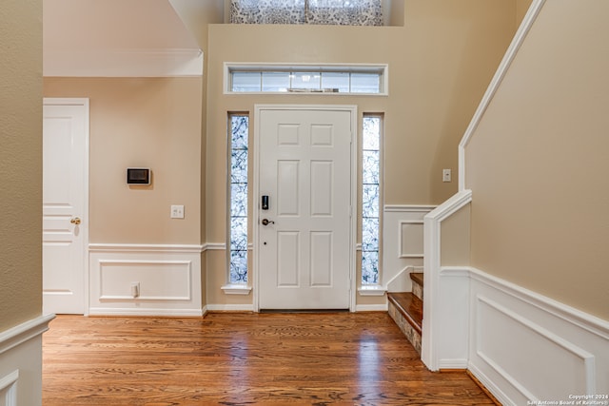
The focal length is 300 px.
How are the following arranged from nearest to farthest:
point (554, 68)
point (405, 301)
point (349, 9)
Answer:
point (554, 68)
point (405, 301)
point (349, 9)

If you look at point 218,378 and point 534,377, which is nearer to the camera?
point 534,377

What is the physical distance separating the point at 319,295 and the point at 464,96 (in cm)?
242

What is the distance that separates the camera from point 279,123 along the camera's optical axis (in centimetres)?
291

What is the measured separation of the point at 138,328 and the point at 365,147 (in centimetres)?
268

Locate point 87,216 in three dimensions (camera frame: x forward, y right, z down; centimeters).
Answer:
(279, -205, 13)

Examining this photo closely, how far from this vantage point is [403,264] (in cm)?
296

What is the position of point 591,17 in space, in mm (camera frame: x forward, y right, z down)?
(1169, 1131, -731)

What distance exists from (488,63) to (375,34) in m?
1.15

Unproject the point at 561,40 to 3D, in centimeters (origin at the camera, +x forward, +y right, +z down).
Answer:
(130, 113, -71)

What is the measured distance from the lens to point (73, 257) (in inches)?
110

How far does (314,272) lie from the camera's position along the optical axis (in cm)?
293

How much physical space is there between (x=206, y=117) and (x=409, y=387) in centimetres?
276

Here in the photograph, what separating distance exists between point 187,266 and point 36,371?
1824 mm

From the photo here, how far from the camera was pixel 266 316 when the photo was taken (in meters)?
2.83

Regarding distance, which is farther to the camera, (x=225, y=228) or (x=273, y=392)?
(x=225, y=228)

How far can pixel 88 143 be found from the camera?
279 cm

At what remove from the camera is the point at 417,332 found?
218 cm

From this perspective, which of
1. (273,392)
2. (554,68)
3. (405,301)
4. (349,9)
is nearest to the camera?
(554,68)

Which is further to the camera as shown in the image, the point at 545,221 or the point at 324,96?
the point at 324,96

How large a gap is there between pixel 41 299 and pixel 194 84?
229 cm

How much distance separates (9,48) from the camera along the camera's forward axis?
0.89 metres

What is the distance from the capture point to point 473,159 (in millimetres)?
1962
